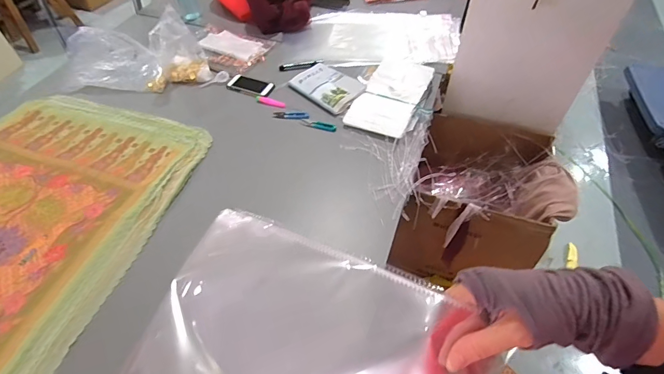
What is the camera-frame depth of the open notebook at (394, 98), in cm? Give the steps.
Edges: (407, 60), (372, 132)
True span across the line of sight ≈ 23.4 cm
Span in pixels = √((407 - 372)² + (132 - 60)²) = 80 px
Focal length ≈ 370 px
Distance = focal length × true span / span in pixels = 370 × 23.4 / 80 = 108.2 cm
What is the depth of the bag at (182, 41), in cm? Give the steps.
Edges: (167, 4), (208, 81)
True span across the line of sight ≈ 25.9 cm
Span in pixels = √((208 - 167)² + (81 - 4)²) = 87 px
Distance = focal length × true span / span in pixels = 370 × 25.9 / 87 = 110.1 cm
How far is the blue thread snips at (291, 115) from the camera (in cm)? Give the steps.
Edges: (273, 115), (309, 115)
True span across the line of sight ≈ 10.3 cm
Span in pixels = 309 - 273 = 36 px
Distance = focal length × true span / span in pixels = 370 × 10.3 / 36 = 105.9 cm
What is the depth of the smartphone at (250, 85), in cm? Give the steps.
Edges: (230, 80), (272, 91)
True span across the line of sight ≈ 13.3 cm
Span in pixels = √((272 - 230)² + (91 - 80)²) = 43 px
Distance = focal length × true span / span in pixels = 370 × 13.3 / 43 = 114.4 cm
